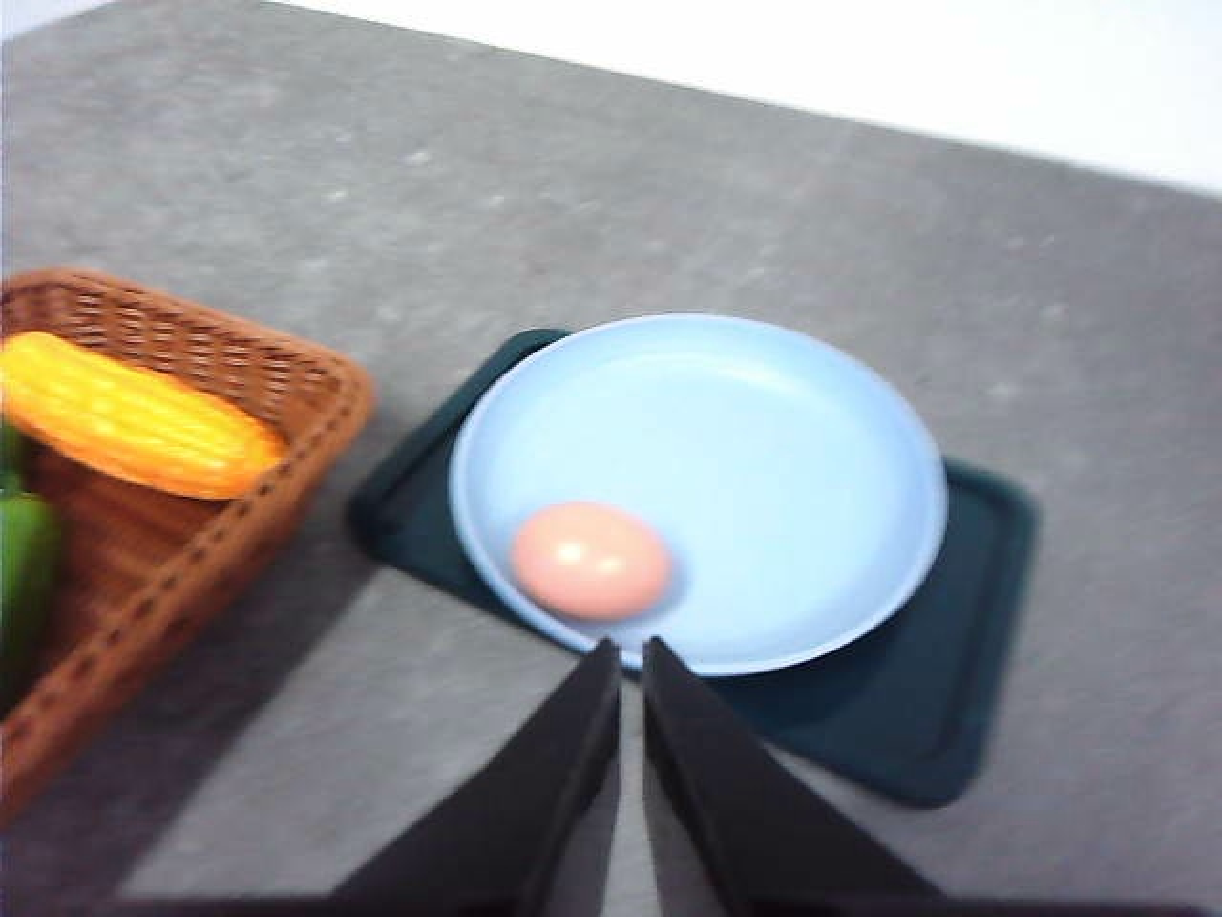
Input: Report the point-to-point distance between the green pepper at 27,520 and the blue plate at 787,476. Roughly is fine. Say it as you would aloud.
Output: Twelve inches.
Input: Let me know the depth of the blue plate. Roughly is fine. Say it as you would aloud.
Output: Fifteen inches.
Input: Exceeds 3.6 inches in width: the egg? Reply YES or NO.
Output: NO.
